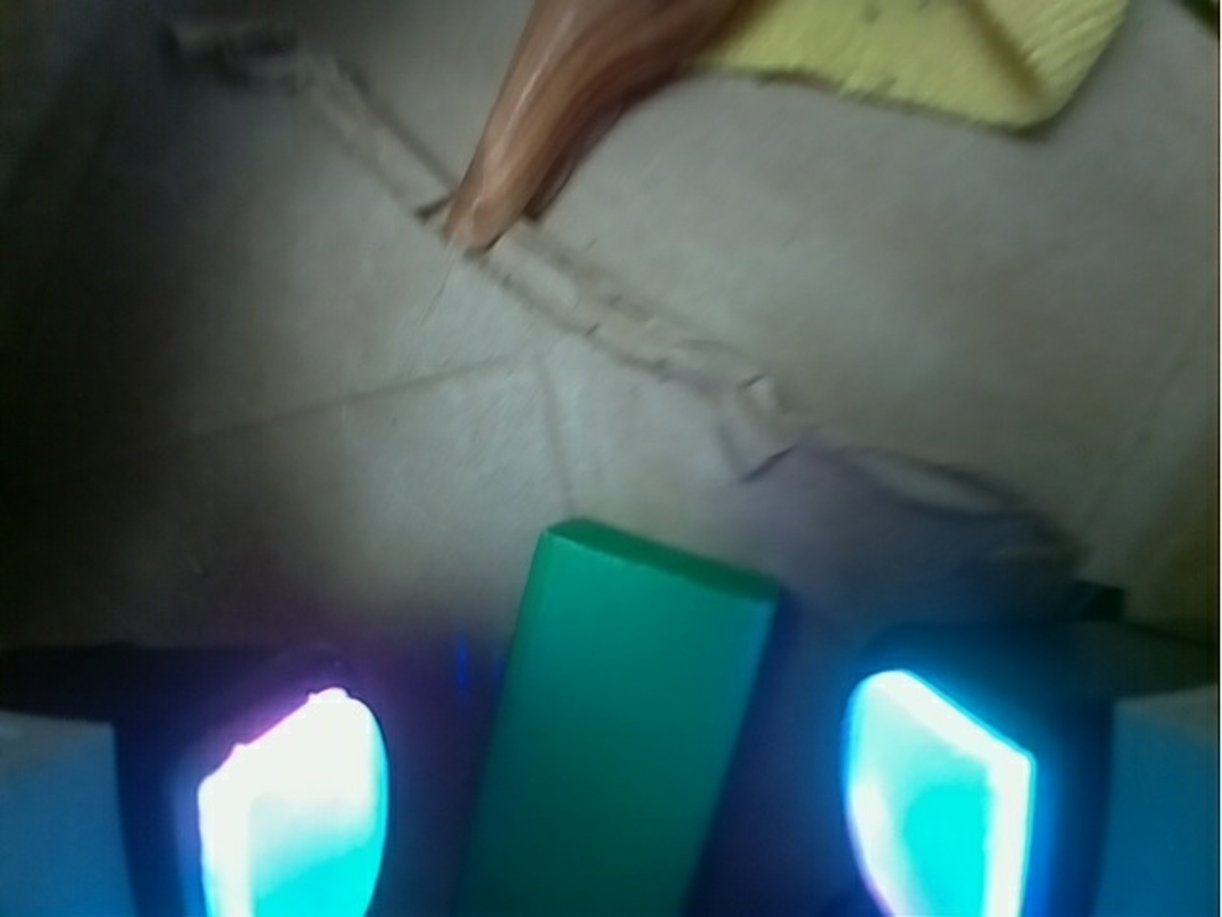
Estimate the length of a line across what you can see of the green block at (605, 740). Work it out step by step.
Actual span: about 3.2 cm
Edges: (499, 709), (725, 775)
Span in pixels = sqrt((725 - 499)^2 + (775 - 709)^2) = 235 px
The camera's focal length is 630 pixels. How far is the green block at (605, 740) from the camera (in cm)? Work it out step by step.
Depth = focal length * actual span / span in pixels = 630 * 3.2 / 235 = 8.6 cm
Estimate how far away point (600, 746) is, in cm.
8.6
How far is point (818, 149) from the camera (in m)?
0.09
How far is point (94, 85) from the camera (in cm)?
9.8
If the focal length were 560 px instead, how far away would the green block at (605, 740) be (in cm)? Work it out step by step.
Depth = focal length * actual span / span in pixels = 560 * 3.2 / 235 = 7.6 cm
